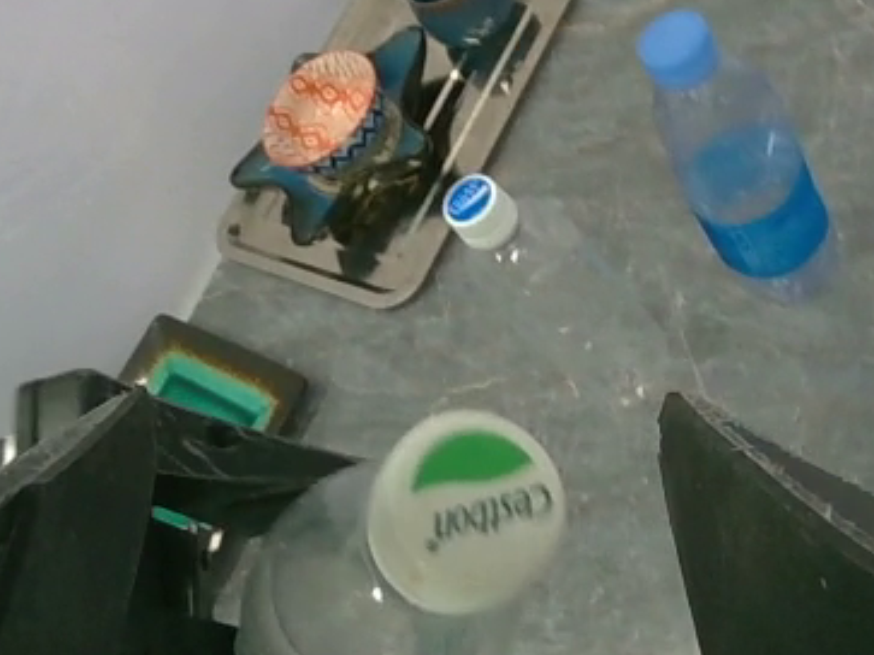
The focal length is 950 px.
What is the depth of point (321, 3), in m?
1.002
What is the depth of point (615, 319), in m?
0.628
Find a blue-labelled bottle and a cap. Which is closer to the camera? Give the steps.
Blue-labelled bottle: at (725, 126), depth ≈ 44.5 cm
Cap: at (468, 509), depth ≈ 16.0 cm
Compare the depths: 16.0 < 44.5
Answer: cap
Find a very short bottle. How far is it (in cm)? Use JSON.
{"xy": [427, 641], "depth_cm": 19.2}
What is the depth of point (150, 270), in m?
0.902
